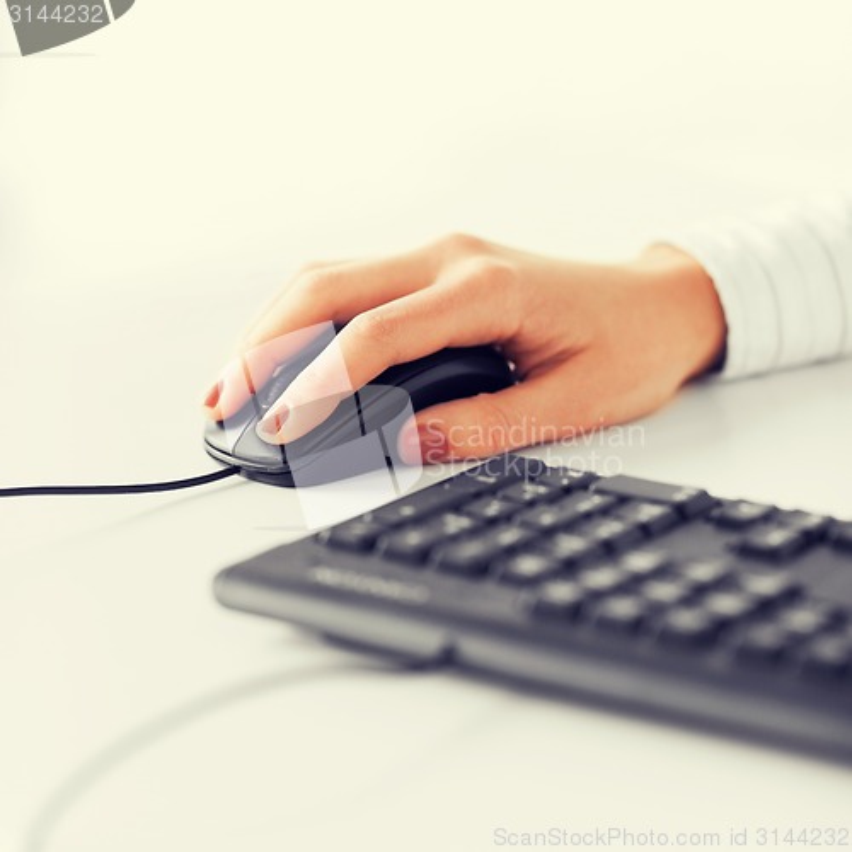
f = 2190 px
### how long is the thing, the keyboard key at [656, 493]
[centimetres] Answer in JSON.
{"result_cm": 3.5}

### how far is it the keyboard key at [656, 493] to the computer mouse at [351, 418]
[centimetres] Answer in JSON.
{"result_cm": 13.1}

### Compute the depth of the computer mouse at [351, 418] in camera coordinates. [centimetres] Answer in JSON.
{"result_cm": 71.9}

